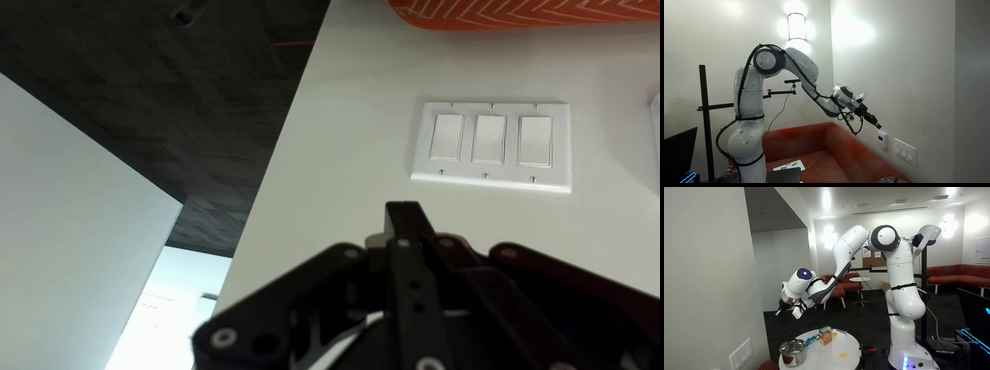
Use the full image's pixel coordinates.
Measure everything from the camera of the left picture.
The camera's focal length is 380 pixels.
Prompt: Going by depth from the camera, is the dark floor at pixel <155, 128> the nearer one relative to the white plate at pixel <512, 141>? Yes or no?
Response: no

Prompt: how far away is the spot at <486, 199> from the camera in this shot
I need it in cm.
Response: Maybe 40.3 cm.

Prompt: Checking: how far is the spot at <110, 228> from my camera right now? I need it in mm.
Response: Approximately 3639 mm.

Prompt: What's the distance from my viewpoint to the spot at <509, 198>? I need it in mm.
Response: 398 mm from the camera.

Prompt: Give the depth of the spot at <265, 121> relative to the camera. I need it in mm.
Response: About 2456 mm from the camera.

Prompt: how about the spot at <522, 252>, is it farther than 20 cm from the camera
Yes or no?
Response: no

